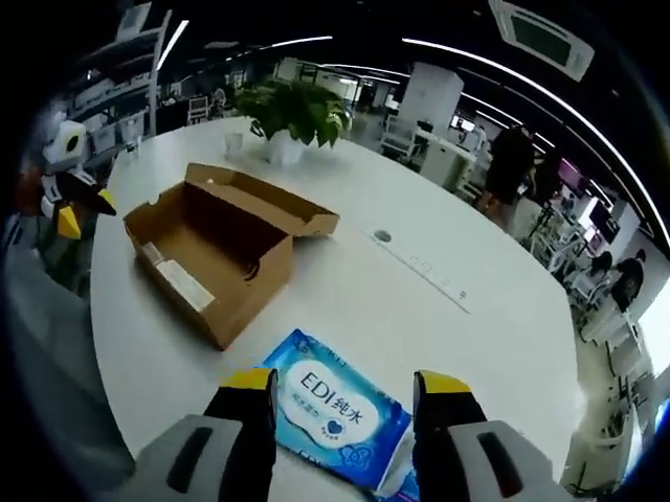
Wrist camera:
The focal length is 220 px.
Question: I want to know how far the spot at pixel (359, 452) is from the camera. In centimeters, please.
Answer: 16.5

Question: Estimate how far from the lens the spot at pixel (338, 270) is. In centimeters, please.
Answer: 38.2

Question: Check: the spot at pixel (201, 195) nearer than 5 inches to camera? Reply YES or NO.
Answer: NO

